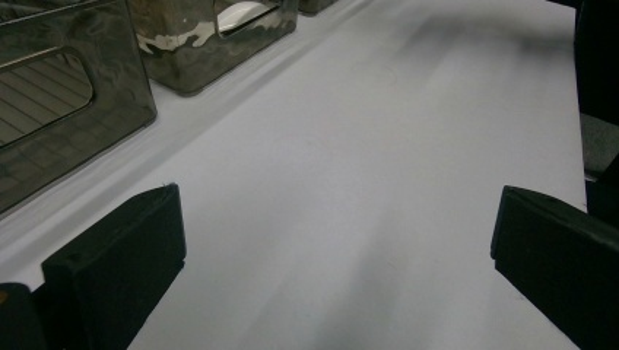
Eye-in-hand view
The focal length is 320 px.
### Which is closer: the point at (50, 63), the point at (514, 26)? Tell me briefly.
The point at (50, 63) is closest.

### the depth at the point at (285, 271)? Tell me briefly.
The camera is 0.150 metres from the point at (285, 271).

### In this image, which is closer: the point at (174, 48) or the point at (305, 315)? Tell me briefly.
The point at (305, 315) is closest.

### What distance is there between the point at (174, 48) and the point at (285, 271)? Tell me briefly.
0.152 metres

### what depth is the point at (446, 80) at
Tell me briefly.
It's 0.281 metres away.

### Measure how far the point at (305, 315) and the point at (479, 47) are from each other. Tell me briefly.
Around 0.332 metres, point to point.

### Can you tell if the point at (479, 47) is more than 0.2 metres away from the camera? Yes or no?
Yes.

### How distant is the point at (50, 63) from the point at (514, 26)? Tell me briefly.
~0.472 metres

